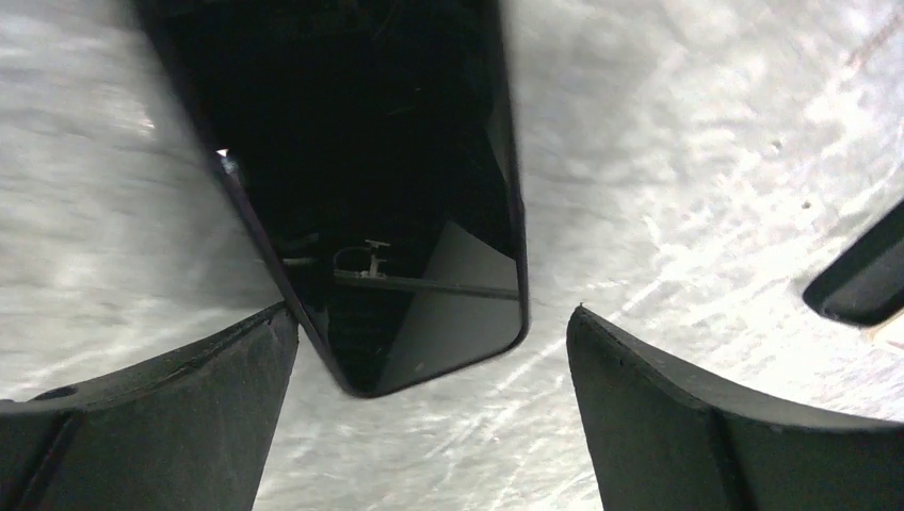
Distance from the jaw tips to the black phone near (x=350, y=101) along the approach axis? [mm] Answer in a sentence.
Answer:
Depth-wise, along the approach, the black phone near (x=350, y=101) lies in front of the fingers by 18 millimetres.
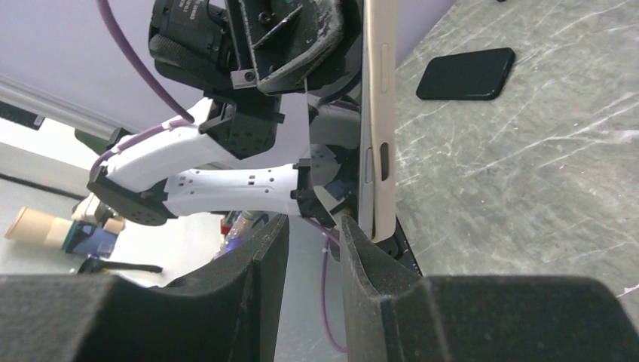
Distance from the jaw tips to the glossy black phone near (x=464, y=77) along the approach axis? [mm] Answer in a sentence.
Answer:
Depth-wise, along the approach, the glossy black phone near (x=464, y=77) lies in front of the fingers by 348 millimetres.
